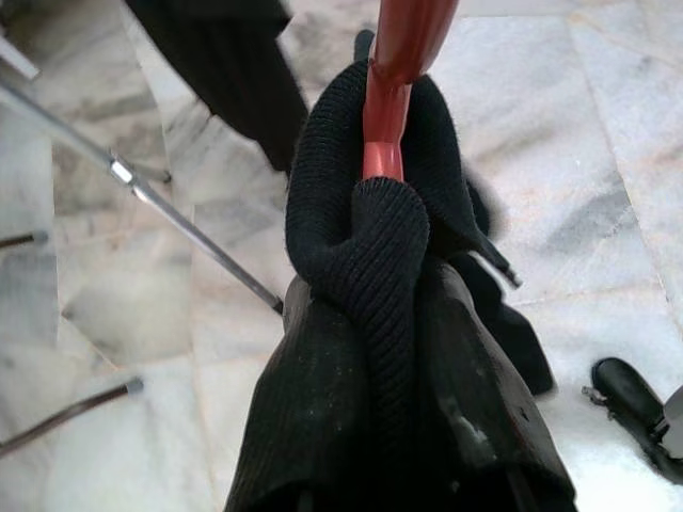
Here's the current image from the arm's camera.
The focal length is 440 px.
> How much distance separates the camera from the surface at (560, 100) in centimetres? Answer in a sentence.
The surface at (560, 100) lies at roughly 88.9 centimeters from the camera.
> how far between the surface at (515, 29) and the surface at (92, 392)
Answer in centimetres. Answer in a sentence.
The 3D distance between the surface at (515, 29) and the surface at (92, 392) comes to 119.9 centimeters.
> Could you work out the distance between the surface at (560, 100) and the surface at (498, 83) in centimetres? Answer in a sentence.
The straight-line distance between the surface at (560, 100) and the surface at (498, 83) is 13.1 centimeters.
> How far away does the surface at (177, 312) sit from the point where this was shot in centimetres? Answer in a sentence.
The distance from the camera to the surface at (177, 312) is 90.1 centimeters.
> Between the surface at (70, 208) and the surface at (177, 312), what's the distance in centimetres? Answer in a sentence.
Measured in 3D, the distance from the surface at (70, 208) to the surface at (177, 312) is 41.1 centimeters.
> Judging by depth only, is the surface at (70, 208) nearer to the viewer than the surface at (92, 392)? Write 1 for yes and 0 for no.
0
> From this vantage point, how far off is the surface at (515, 29) in centimetres? Answer in a sentence.
Looking through the camera, the surface at (515, 29) is about 96.8 centimeters away.
> the depth at the surface at (498, 83) in centimetres? Answer in a sentence.
Looking through the camera, the surface at (498, 83) is about 93.0 centimeters away.
